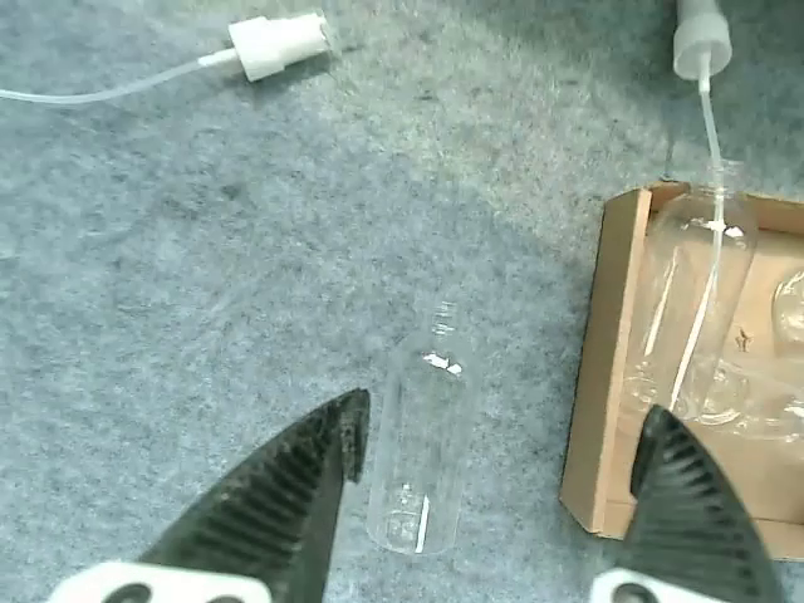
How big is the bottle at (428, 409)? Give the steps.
Physical size ≈ 12.7 cm
Edges: (407, 552), (445, 301)
Size in pixels = sqrt((445 - 407)^2 + (552 - 301)^2) = 254 px
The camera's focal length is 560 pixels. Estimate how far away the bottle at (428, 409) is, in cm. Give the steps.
Depth = focal length * physical size / size in pixels = 560 * 12.7 / 254 = 28.0 cm
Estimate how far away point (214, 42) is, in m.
0.261
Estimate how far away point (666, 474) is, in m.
0.100
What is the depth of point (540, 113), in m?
0.275
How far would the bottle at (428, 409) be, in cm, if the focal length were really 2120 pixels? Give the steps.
Depth = focal length * physical size / size in pixels = 2120 * 12.7 / 254 = 106.0 cm
